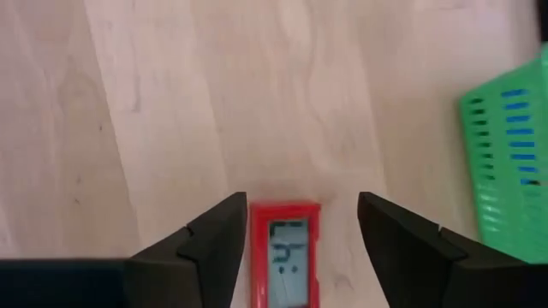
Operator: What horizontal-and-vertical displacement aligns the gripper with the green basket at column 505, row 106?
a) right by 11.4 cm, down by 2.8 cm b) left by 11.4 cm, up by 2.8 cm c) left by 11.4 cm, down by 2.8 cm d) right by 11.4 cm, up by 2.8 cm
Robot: d)
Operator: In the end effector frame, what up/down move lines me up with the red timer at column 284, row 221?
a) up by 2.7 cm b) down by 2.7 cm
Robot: b)
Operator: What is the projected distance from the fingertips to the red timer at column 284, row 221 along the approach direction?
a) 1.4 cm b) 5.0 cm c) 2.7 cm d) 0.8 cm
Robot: c)
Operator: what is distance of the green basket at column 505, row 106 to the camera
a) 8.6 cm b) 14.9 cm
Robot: b)
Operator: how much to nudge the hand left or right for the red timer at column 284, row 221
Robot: left by 0.6 cm
